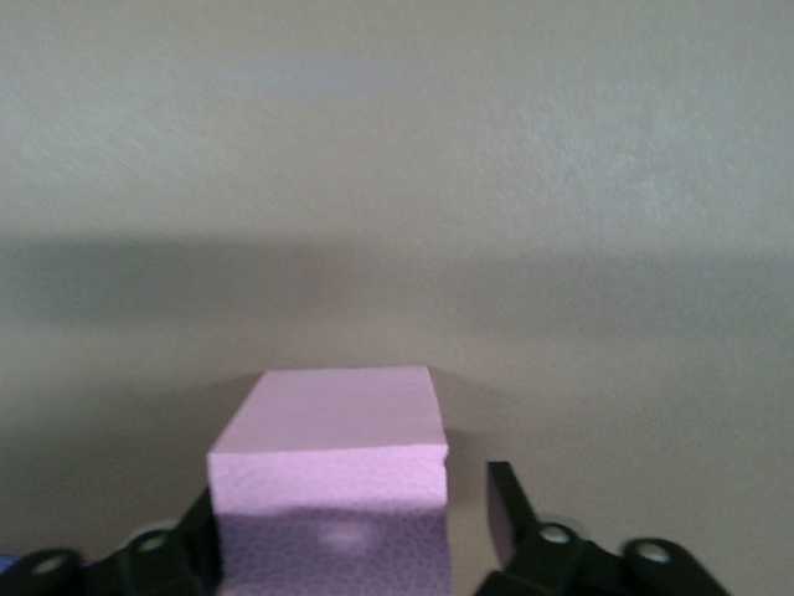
<question>How far does the pink block sit from the gripper fingertips?
A) 0.5 centimeters
B) 1.2 centimeters
C) 5.4 centimeters
D) 2.5 centimeters</question>
<answer>C) 5.4 centimeters</answer>
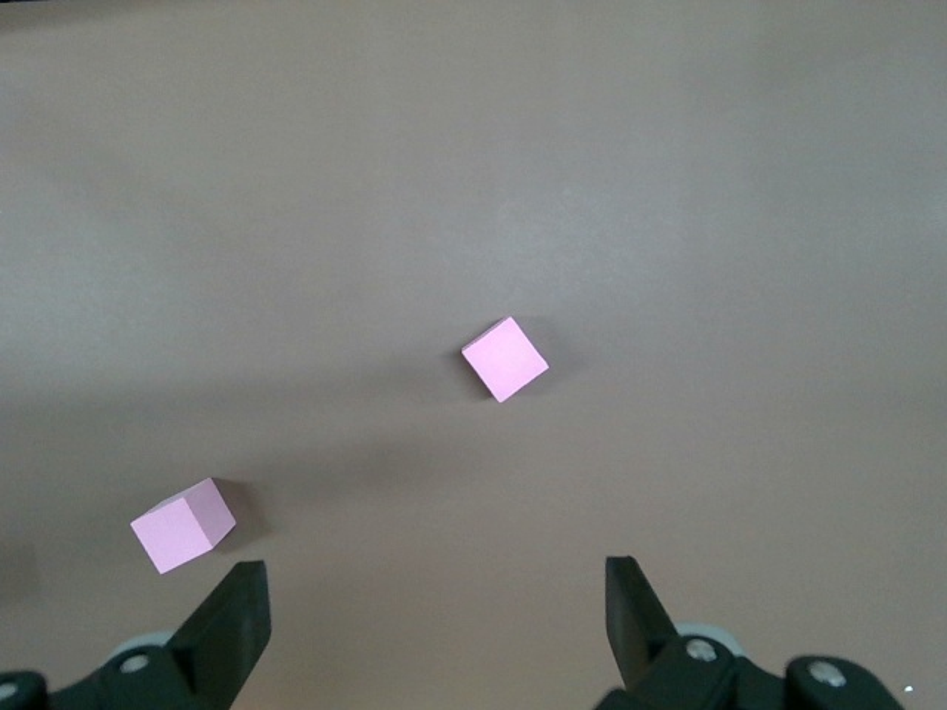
<question>How far does the pink block located at x=505, y=358 sit from the gripper fingertips?
A) 70.3 centimeters
B) 39.9 centimeters
C) 22.7 centimeters
D) 12.9 centimeters</question>
<answer>B) 39.9 centimeters</answer>
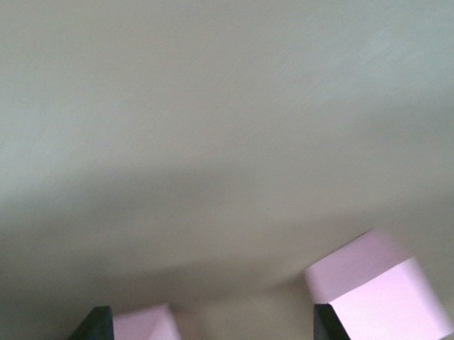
<question>How far does the pink block located at x=381, y=297 sit from the gripper fingertips?
A) 11.5 centimeters
B) 31.2 centimeters
C) 19.0 centimeters
D) 7.0 centimeters</question>
<answer>A) 11.5 centimeters</answer>
